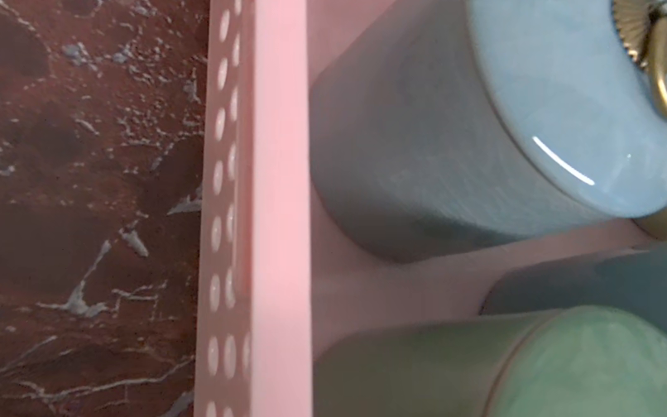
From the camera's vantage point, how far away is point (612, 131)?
0.422 ft

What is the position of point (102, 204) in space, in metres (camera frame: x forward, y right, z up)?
(0.158, -0.069, 0.001)

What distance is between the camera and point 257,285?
0.090 metres

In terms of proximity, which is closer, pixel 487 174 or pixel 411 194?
pixel 487 174

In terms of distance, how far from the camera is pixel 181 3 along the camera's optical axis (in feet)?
0.600

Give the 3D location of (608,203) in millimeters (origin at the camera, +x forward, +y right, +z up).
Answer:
(132, 61, 2)

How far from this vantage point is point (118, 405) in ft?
0.495

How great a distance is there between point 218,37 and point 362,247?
82 mm

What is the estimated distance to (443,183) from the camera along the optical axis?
147 millimetres

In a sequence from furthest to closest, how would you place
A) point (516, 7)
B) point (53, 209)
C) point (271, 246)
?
point (53, 209)
point (516, 7)
point (271, 246)

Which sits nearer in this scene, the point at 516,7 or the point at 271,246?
the point at 271,246

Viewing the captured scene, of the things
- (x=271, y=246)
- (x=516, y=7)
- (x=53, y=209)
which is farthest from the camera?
(x=53, y=209)

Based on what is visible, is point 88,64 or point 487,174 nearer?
point 487,174

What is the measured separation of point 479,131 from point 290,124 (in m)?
0.051

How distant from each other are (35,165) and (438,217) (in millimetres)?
115

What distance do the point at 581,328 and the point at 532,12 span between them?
0.064 m

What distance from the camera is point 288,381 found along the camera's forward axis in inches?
3.50

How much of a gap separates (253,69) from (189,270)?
8.7cm

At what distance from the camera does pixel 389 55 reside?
5.87 inches

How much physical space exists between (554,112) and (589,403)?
5.5 centimetres

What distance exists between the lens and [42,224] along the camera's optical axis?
0.488ft

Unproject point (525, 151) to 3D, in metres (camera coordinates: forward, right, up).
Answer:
(0.125, 0.041, 0.012)

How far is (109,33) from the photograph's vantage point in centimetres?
16.8
